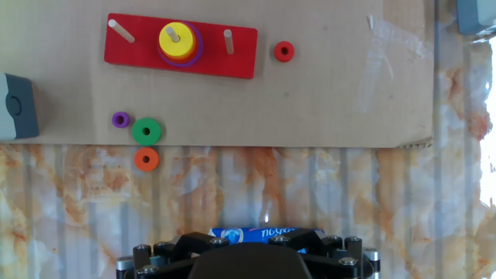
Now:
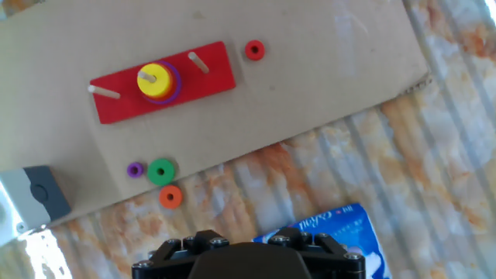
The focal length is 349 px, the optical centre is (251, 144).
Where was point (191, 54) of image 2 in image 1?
[226, 31]
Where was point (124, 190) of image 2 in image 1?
[101, 135]
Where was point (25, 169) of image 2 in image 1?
[6, 75]
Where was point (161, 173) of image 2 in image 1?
[146, 133]
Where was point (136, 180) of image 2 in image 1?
[117, 130]
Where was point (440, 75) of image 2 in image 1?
[439, 143]
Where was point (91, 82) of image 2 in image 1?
[110, 15]
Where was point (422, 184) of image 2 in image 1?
[385, 235]
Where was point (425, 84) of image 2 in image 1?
[423, 146]
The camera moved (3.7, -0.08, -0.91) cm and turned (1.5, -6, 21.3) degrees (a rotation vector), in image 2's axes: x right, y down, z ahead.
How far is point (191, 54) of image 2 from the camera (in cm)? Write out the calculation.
In image 1: (226, 31)
Lens distortion: small
Corrected for the turn = (226, 31) rotated by (-1.5, 6, -21.3) degrees = (225, 52)
Shift in x = 225 − 191 = 34 px
Pixels from centre = 225 − 251 = -26 px
Depth = (focal length × move right − pixels from centre × move ahead) ÷ shift = (349 × 3.7 − (-26) × (-0.91)) ÷ 34 = (1291.3 − 23.66) ÷ 34 = 1267.64 ÷ 34 = 37.3 cm
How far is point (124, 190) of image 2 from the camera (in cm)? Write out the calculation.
In image 1: (101, 135)
Lens distortion: small
Corrected for the turn = (101, 135) rotated by (-1.5, 6, -21.3) degrees = (150, 191)
Shift in x = 150 − 124 = 26 px
Pixels from centre = 150 − 251 = -101 px
Depth = (focal length × move right − pixels from centre × move ahead) ÷ shift = (349 × 3.7 − (-101) × (-0.91)) ÷ 26 = (1291.3 − 91.91) ÷ 26 = 1199.39 ÷ 26 = 46.1 cm
